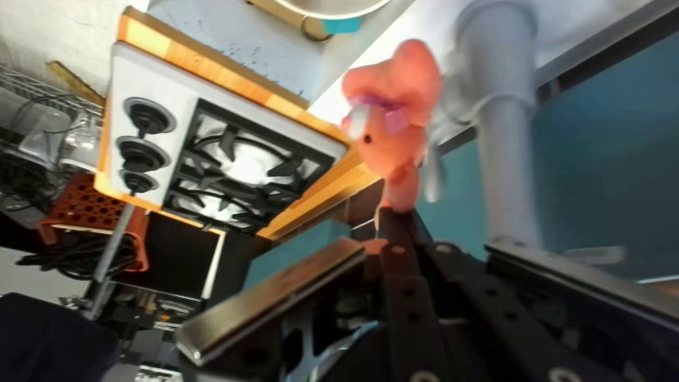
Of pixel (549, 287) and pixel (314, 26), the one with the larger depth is pixel (314, 26).
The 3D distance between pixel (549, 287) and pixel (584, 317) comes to 1.1 cm.
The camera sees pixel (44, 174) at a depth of 119.8 cm.
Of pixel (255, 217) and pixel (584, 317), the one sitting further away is pixel (255, 217).
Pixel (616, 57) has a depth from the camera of 23.6 cm.
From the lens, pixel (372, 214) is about 42.0 cm away.
